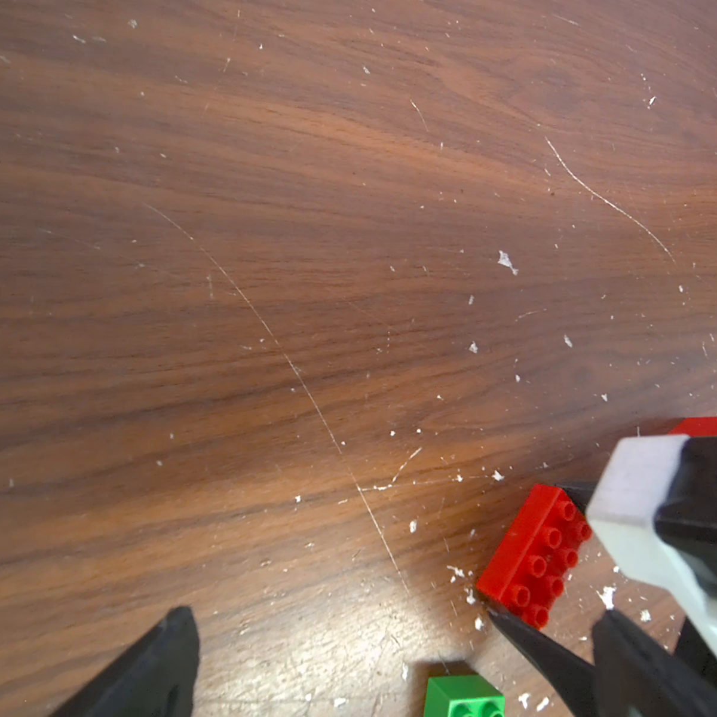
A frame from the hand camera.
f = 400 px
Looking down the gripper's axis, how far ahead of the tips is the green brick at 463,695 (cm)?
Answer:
Only counting the approach direction, the green brick at 463,695 is forward of the fingertip plane by 4.0 cm.
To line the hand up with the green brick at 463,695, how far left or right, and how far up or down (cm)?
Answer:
For a straight-on approach to the green brick at 463,695, shift the end effector 3.3 cm to the right and 11.4 cm down.
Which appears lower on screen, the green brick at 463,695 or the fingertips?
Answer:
In the photo, the green brick at 463,695 appears lower than the fingertips.
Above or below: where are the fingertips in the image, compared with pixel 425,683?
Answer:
The fingertips appear above pixel 425,683 in the image.
